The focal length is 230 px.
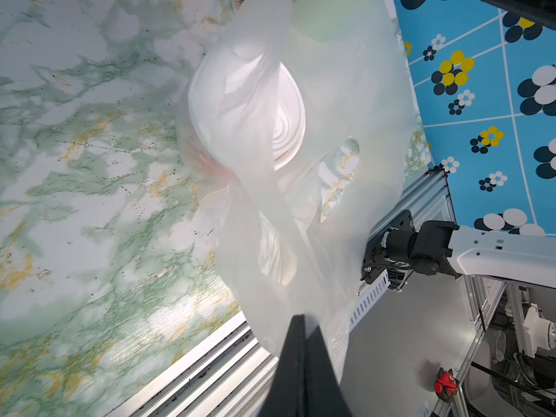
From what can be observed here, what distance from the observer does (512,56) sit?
1.441 feet

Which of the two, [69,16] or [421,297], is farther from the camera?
[421,297]

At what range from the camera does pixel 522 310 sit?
942mm

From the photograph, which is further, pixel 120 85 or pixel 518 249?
pixel 518 249

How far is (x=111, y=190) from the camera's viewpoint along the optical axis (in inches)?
10.85

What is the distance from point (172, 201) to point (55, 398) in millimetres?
208

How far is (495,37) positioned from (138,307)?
2.600 feet

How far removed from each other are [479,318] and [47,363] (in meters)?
1.083

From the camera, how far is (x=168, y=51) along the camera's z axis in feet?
0.973

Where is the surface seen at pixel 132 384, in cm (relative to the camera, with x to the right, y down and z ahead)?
(-16.3, 18.7, 29.3)

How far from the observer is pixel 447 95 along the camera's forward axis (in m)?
0.562

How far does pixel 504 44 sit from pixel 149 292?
778 millimetres

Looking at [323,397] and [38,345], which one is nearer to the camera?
[323,397]

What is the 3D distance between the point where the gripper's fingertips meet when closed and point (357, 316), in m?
0.436

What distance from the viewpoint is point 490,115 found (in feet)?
1.670

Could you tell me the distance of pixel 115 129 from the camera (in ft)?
0.902

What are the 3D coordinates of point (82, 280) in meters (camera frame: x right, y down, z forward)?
(-0.202, 0.069, 0.267)

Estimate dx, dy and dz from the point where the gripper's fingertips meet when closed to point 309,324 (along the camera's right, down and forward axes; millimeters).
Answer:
(3, -6, -10)

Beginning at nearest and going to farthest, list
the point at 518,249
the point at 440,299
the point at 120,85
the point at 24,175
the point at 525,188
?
the point at 24,175
the point at 120,85
the point at 518,249
the point at 525,188
the point at 440,299

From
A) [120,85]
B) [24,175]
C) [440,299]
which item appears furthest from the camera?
[440,299]

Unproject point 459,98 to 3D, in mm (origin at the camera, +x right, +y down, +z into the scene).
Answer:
(465, -263, 545)

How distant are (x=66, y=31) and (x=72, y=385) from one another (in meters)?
0.338

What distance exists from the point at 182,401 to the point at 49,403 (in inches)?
5.03

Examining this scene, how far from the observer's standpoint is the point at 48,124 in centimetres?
24.9

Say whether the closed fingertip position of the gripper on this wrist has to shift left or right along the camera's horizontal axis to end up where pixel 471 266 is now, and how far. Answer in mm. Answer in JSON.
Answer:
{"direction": "right", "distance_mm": 287}

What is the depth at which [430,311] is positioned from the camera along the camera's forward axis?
61.3cm

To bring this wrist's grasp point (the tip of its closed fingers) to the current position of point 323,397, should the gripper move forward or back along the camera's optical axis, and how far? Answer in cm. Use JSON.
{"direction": "back", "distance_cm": 3.7}
